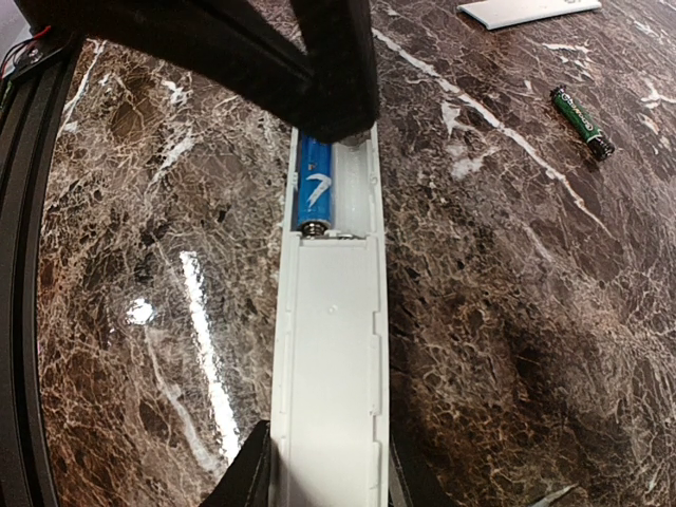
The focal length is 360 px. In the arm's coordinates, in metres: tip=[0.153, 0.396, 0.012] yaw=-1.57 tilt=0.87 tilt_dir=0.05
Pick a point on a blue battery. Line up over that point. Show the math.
Blue battery: pixel (315, 201)
Where the gripper would land: (329, 438)
Error right in the image: about -0.003 m
Error up in the image: about 0.066 m
Image right, in the arm's axes = (cos(yaw), sin(yaw)) = (cos(-1.57), sin(-1.57)) = (0.001, -1.000)
Image up, in the arm's axes = (-sin(yaw), cos(yaw)) = (1.000, 0.001)
Move = error right * image right + error up * image up = -0.003 * (0.001, -1.000) + 0.066 * (1.000, 0.001) = (0.066, 0.003) m
Goal = tip + move = (0.153, 0.396) + (0.066, 0.003) = (0.219, 0.399) m
Distance to move = sqrt(0.066^2 + 0.003^2) = 0.066 m
Lined up before the move (within 0.02 m)? 0.066 >= 0.02, so no
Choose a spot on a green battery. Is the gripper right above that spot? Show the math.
Green battery: pixel (566, 105)
Where the gripper would land: (329, 438)
Error right in the image: about 0.114 m
Error up in the image: about 0.130 m
Image right, in the arm's axes = (cos(yaw), sin(yaw)) = (cos(-1.57), sin(-1.57)) = (0.001, -1.000)
Image up, in the arm's axes = (-sin(yaw), cos(yaw)) = (1.000, 0.001)
Move = error right * image right + error up * image up = 0.114 * (0.001, -1.000) + 0.130 * (1.000, 0.001) = (0.130, -0.114) m
Goal = tip + move = (0.153, 0.396) + (0.130, -0.114) = (0.283, 0.282) m
Distance to move = sqrt(0.130^2 + (-0.114)^2) = 0.173 m
Lined up (within 0.02 m)? 0.173 >= 0.02, so no
